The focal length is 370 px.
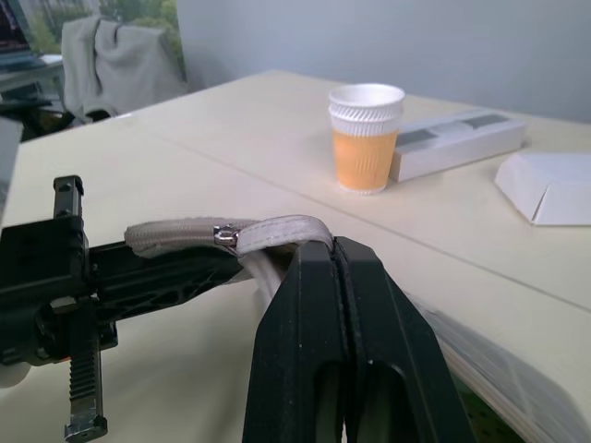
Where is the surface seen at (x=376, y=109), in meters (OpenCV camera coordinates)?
(0.080, -0.105, 0.340)

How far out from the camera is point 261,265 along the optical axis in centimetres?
10.3

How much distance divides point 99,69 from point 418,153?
1.267 meters

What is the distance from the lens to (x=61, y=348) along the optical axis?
0.139 m

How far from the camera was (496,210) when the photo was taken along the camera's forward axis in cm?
33.8

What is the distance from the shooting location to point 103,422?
124 millimetres

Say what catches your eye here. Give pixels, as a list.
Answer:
- pale pull cord (282,232)

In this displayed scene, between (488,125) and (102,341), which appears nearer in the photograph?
(102,341)

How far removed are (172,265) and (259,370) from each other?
0.318 ft

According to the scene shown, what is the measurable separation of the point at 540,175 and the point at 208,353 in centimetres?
30.1

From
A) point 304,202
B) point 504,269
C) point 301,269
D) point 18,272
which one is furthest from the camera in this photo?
point 304,202

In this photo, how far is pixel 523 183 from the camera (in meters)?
0.319

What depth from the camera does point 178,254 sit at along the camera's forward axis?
0.483ft

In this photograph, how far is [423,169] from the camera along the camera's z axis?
401 mm

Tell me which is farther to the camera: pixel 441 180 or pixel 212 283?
pixel 441 180

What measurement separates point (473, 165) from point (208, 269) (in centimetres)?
36.7

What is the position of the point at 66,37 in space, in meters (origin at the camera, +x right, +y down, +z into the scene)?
(-0.760, -0.625, 1.221)

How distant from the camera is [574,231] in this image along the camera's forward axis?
305 mm
